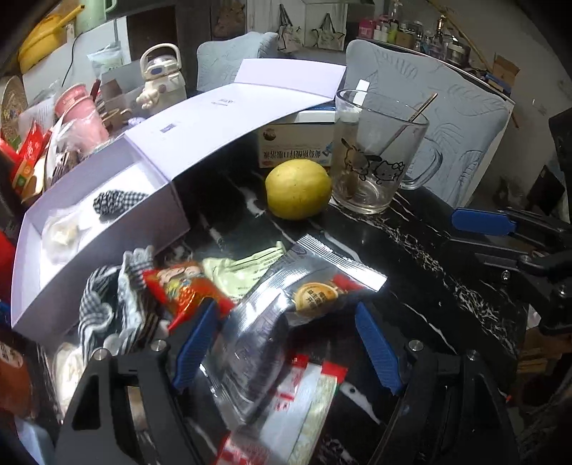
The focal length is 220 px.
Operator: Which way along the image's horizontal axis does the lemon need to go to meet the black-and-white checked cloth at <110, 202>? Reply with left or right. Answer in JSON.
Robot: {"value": "left"}
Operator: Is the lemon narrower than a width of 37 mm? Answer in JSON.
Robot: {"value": false}
